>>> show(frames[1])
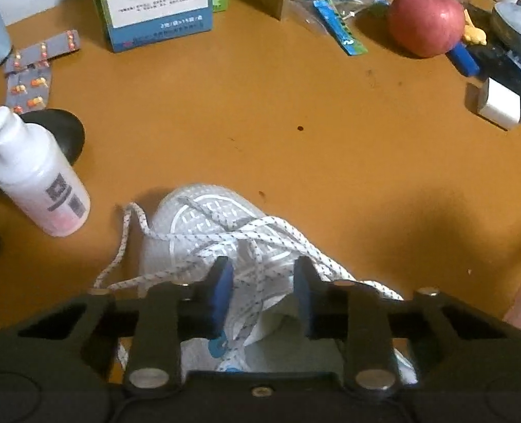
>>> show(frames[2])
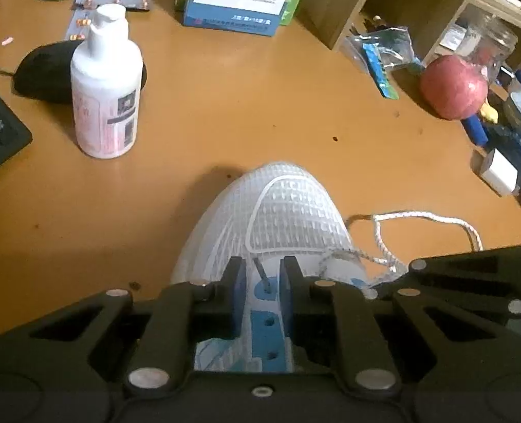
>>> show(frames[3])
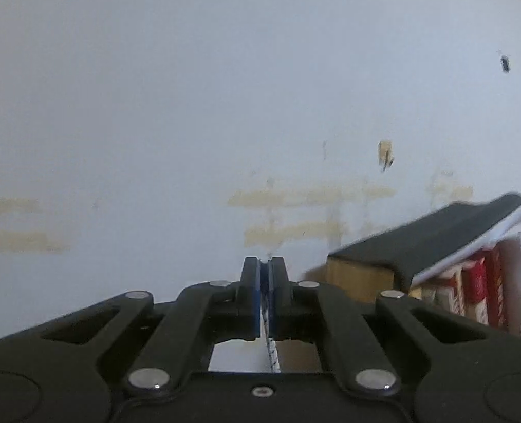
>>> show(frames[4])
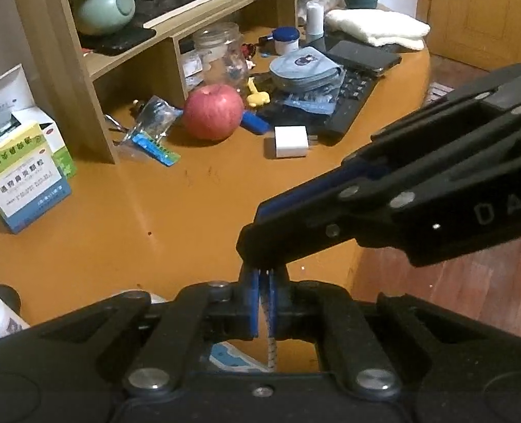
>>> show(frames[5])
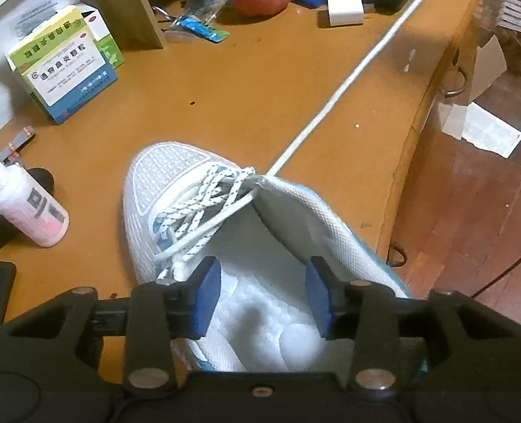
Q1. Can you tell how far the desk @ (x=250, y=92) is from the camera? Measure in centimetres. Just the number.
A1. 38.0

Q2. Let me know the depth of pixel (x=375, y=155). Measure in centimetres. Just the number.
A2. 30.2

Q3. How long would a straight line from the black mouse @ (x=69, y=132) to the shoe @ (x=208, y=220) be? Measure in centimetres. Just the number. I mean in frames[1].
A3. 14.7

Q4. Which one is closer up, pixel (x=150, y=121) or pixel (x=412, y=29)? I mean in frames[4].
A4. pixel (x=150, y=121)

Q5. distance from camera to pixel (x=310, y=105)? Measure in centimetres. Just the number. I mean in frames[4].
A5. 51.2

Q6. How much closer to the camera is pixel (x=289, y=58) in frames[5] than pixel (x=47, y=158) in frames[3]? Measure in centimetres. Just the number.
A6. 8.3

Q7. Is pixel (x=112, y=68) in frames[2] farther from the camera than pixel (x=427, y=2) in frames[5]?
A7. no

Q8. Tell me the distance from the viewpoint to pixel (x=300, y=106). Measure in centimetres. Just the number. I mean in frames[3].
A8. 62.3

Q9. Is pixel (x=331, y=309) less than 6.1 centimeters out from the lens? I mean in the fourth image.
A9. no

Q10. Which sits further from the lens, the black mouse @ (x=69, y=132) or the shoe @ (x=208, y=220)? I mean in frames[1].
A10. black mouse

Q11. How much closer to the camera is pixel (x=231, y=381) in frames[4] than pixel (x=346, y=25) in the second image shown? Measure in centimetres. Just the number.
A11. 32.3

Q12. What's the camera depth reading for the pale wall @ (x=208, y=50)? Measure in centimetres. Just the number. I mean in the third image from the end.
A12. 56.4

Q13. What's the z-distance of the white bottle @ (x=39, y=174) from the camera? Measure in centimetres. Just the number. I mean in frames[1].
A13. 19.0

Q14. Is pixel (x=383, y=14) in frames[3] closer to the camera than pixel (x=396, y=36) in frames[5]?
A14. no

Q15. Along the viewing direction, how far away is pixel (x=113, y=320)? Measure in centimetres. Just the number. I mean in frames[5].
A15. 9.2

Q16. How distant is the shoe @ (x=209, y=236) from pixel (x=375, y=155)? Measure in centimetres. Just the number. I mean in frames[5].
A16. 17.1

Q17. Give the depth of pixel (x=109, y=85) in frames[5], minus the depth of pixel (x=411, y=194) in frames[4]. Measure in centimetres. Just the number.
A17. 36.5

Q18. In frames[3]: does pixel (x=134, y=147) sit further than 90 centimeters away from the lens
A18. no

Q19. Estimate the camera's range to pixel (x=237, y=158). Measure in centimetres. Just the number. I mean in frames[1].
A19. 28.9

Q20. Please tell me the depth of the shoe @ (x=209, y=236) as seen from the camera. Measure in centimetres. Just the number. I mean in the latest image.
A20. 19.6

